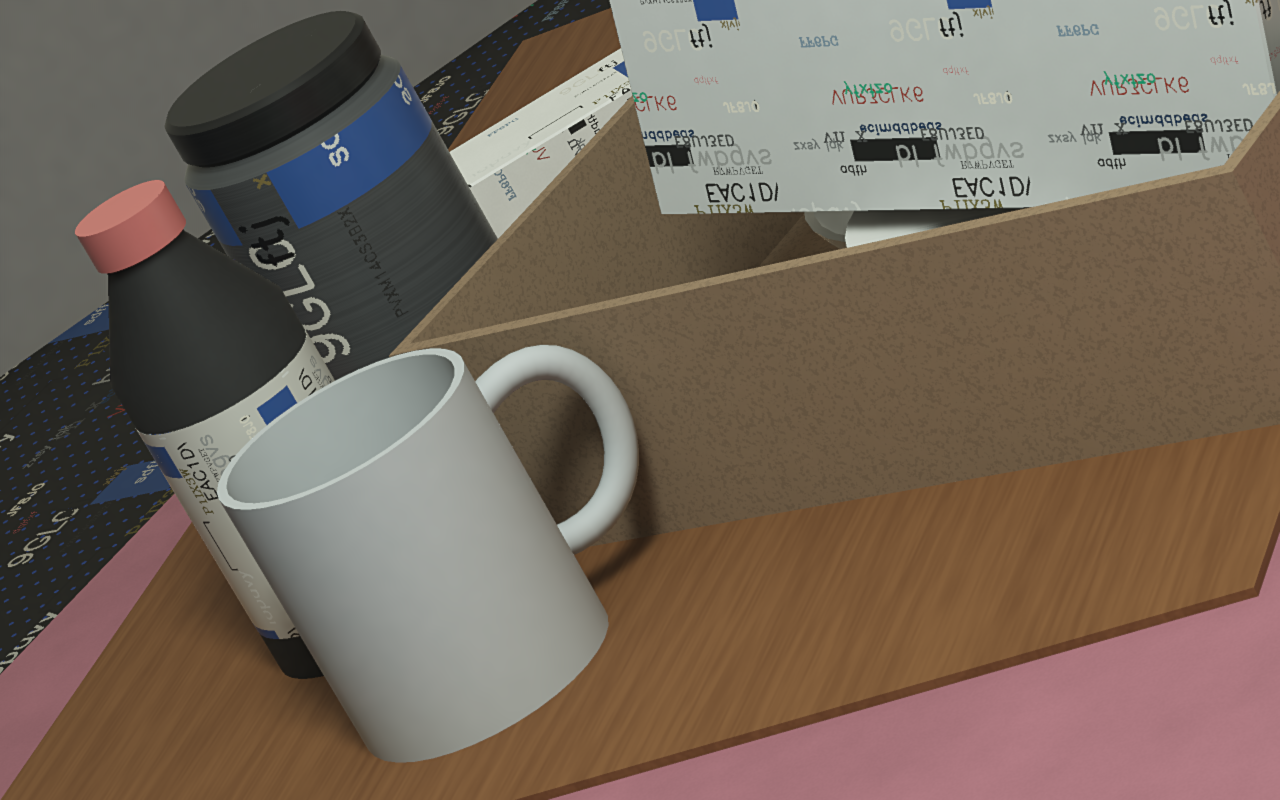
The straight-line distance between point x=672, y=439 and the mug at x=430, y=544 is 0.3 ft.
The straight-line distance between point x=1274, y=69 and point x=325, y=781 is 1.1 ft.
The straight-line distance between point x=193, y=8 and point x=737, y=419 is 10.8 ft.
The straight-line distance between point x=491, y=586 and point x=83, y=373 is 10.3 ft.
From the camera, point x=83, y=373 is more distant than point x=1274, y=69 by 10.3 ft.
The depth of the mug at x=430, y=544 is 4.4 ft.
Point x=672, y=439 is at a depth of 4.6 ft.
Point x=737, y=419 appears at a camera distance of 4.5 ft.
